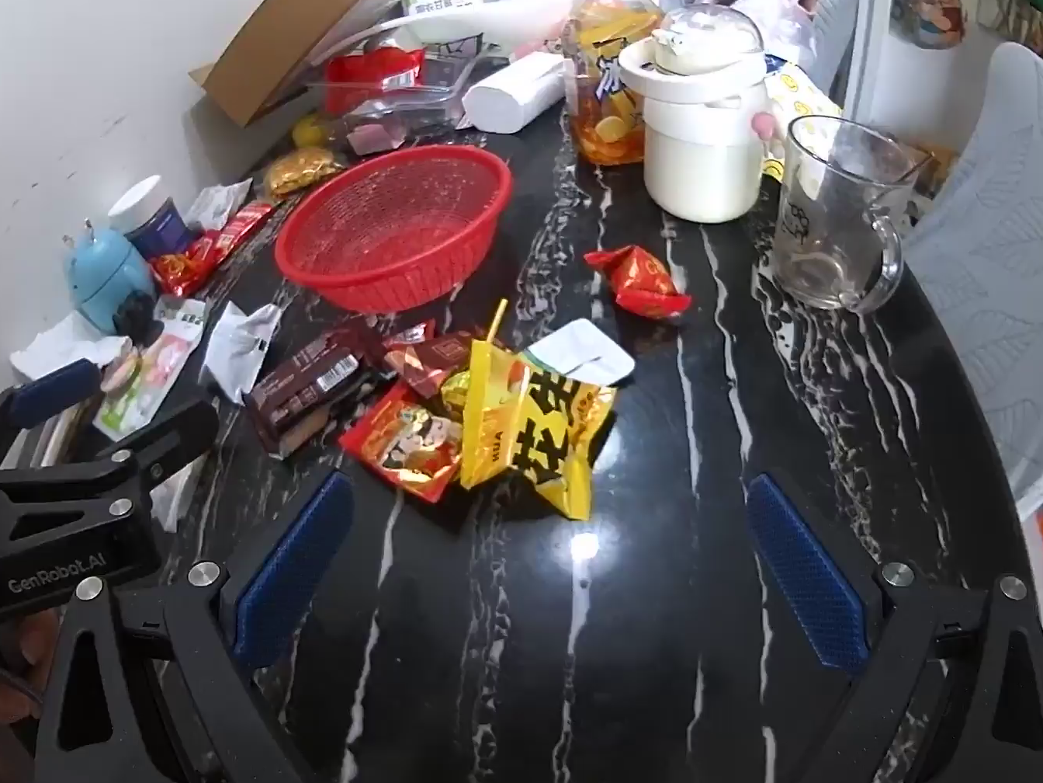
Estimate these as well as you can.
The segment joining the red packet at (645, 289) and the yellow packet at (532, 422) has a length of 11 cm.
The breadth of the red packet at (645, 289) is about 5 cm.
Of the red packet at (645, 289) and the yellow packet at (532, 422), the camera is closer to the yellow packet.
